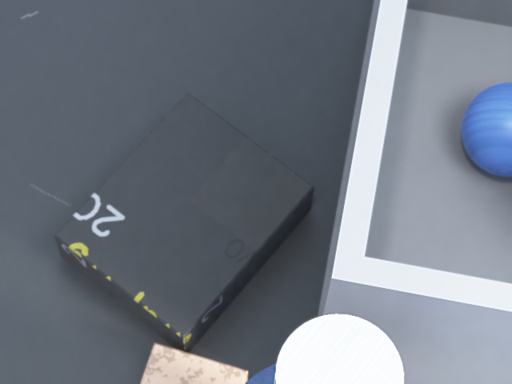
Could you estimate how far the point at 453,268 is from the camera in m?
0.566

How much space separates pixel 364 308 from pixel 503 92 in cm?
18.2

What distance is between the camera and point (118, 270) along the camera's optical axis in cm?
53.7

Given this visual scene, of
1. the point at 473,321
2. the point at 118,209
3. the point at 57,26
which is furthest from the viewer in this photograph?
the point at 57,26

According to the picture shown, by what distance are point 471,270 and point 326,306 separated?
0.552ft

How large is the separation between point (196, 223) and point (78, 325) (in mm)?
66

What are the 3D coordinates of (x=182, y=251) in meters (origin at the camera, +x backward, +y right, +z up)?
(-0.540, -0.029, -0.024)

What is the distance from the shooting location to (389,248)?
22.40 inches

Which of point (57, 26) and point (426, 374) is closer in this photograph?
point (426, 374)

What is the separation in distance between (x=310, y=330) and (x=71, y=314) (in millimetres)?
257

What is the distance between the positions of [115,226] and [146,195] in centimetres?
1.8

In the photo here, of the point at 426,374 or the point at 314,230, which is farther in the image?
the point at 314,230

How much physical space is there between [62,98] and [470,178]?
18.3cm

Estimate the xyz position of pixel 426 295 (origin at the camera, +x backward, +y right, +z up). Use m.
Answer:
(-0.386, 0.049, -0.030)

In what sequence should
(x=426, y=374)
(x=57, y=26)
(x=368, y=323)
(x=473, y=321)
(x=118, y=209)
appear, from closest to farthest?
(x=368, y=323) < (x=473, y=321) < (x=426, y=374) < (x=118, y=209) < (x=57, y=26)

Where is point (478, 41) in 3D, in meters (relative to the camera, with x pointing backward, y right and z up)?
(-0.607, 0.100, 0.068)

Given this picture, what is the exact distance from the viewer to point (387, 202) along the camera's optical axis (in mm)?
577

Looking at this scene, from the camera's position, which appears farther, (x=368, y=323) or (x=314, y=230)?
(x=314, y=230)

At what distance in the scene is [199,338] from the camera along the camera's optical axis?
0.552m

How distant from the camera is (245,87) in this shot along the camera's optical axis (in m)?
0.599

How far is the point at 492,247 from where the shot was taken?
1.870 ft

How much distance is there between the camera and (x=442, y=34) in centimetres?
60.8

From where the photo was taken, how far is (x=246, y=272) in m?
0.547
